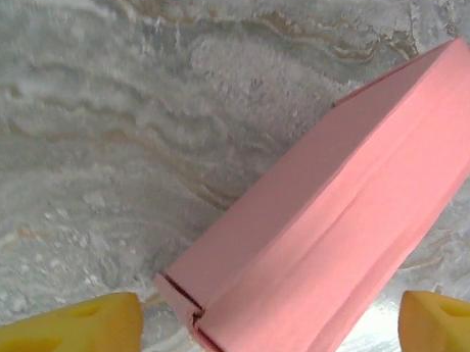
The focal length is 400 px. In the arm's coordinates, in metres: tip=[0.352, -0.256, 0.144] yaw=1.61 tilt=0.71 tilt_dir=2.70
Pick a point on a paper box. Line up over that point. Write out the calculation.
Paper box: pixel (275, 284)
Going straight down, the gripper lands at: (236, 299)
Gap right in the picture ≈ 0.012 m
Gap up in the picture ≈ 0.004 m
Picture right, in the arm's axes = (cos(yaw), sin(yaw)) = (cos(1.61), sin(1.61)) = (-0.039, 0.999)
Picture up, in the arm's axes = (-sin(yaw), cos(yaw)) = (-0.999, -0.039)
Move = gap right × picture right + gap up × picture up = 0.012 × (-0.039, 0.999) + 0.004 × (-0.999, -0.039) = (-0.004, 0.012) m
Goal = tip + move = (0.352, -0.256) + (-0.004, 0.012) = (0.348, -0.244) m
Distance to move = √((-0.004)² + 0.012²) = 0.013 m
Lined up to begin with (within 0.02 m)? 0.013 < 0.02, so yes
